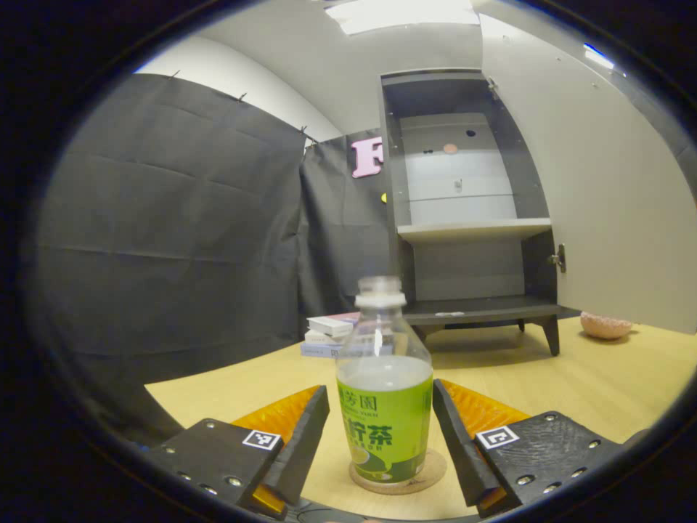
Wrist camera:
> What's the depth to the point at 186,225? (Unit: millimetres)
799 mm, roughly.
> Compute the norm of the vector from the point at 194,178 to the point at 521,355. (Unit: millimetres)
Just about 1322 mm.
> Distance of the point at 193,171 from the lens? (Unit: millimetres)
Depth: 816 mm.
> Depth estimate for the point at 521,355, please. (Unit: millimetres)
About 326 mm.
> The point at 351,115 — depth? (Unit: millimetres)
That's 2457 mm.
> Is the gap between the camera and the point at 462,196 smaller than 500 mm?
no
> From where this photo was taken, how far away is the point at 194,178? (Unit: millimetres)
The camera is 827 mm from the point at 194,178.
